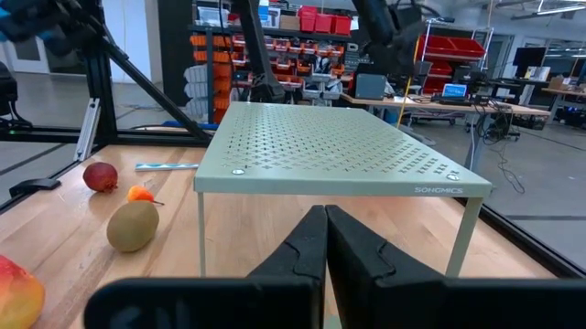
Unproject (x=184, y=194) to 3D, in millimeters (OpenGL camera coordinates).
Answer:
(-187, -49, -496)

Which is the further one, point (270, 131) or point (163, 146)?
point (163, 146)

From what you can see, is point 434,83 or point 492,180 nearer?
point 492,180

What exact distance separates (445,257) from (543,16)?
610.5cm

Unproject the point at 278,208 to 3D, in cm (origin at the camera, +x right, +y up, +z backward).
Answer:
(-2.5, -7.0, -47.7)

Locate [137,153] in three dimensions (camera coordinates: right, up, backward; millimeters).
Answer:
(-352, 26, -653)

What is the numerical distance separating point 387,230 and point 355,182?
256mm

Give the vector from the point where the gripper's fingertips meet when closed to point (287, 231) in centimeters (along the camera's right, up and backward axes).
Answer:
(-1.9, -7.6, -30.8)

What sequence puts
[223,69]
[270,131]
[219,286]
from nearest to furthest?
[219,286]
[270,131]
[223,69]

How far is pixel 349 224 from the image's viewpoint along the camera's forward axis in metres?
0.09

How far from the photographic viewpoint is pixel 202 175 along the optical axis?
0.674 feet

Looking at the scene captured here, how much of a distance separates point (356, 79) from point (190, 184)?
2016mm

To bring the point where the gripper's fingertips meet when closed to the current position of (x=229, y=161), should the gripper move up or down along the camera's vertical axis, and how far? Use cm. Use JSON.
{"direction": "up", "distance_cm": 2.2}

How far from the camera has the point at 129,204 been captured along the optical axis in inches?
14.44

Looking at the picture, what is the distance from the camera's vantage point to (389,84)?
8.344 ft

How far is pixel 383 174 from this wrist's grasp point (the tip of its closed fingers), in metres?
0.14

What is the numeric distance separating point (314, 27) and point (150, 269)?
2.22 m

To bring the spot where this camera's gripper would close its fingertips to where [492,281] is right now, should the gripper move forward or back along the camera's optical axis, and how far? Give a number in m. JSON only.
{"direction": "back", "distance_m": 0.076}

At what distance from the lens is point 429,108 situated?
235.5cm

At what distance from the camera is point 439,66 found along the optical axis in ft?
15.67

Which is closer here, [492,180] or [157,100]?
[157,100]

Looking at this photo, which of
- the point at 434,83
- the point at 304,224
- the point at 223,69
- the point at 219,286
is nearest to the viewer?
the point at 219,286

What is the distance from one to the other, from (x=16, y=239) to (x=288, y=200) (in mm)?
365

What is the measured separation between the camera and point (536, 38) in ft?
15.32

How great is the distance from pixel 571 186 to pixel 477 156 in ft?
3.34

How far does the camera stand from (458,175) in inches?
9.63

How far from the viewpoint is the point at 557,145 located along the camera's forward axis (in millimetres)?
4416
